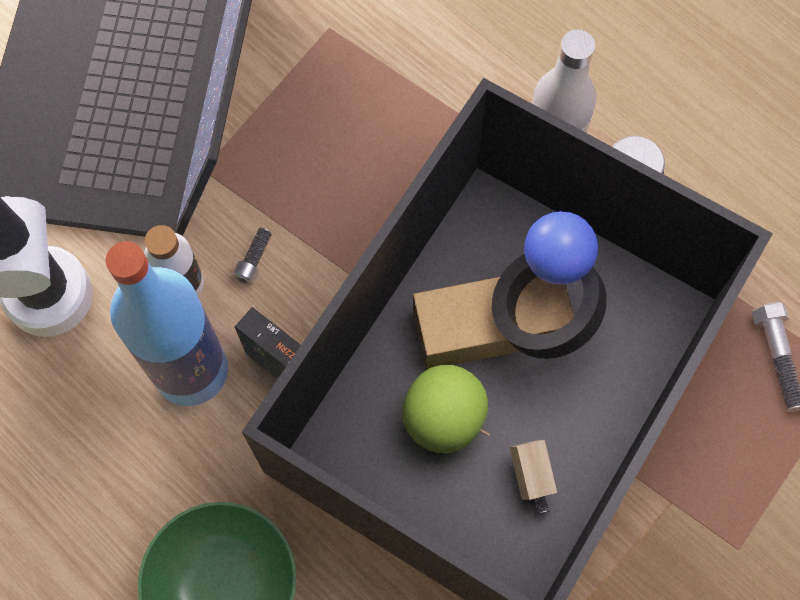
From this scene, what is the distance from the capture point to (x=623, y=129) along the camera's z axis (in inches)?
83.39

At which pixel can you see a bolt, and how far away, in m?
(252, 258), 1.245 m

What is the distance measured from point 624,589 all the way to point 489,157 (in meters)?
0.88

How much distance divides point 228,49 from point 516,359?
16.25 inches

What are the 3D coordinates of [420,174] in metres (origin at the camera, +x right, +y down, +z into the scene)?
(0.019, -0.114, 1.106)

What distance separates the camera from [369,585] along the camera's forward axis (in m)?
1.15

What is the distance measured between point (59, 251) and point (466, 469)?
464 millimetres

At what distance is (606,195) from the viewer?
3.874ft

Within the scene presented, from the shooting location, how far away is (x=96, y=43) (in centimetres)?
133.8

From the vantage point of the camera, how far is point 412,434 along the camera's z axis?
1144mm

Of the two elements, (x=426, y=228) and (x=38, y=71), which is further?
(x=38, y=71)

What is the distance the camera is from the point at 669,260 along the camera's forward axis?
4.013 ft

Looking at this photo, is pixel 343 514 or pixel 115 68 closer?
pixel 343 514

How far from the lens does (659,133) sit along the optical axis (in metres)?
2.12

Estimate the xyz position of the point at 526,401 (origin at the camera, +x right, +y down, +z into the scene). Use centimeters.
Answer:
(12.5, 10.1, 120.6)

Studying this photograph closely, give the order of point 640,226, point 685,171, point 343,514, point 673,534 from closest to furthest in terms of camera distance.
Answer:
point 343,514, point 640,226, point 673,534, point 685,171

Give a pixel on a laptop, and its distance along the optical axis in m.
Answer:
[117, 107], 1.310 m

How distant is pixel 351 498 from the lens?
1.01 m

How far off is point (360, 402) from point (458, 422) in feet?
0.42
